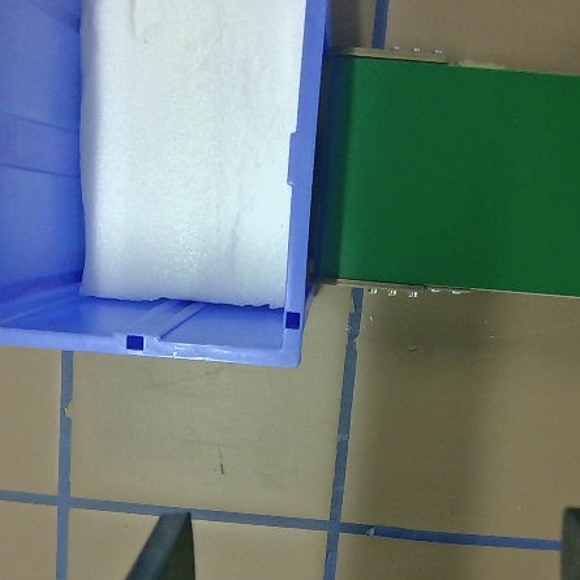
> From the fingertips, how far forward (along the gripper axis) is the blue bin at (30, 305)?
25.2 centimetres
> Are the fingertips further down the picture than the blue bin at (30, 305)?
yes
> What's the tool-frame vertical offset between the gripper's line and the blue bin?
up: 3.1 centimetres
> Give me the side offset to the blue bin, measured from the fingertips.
left: 21.4 centimetres
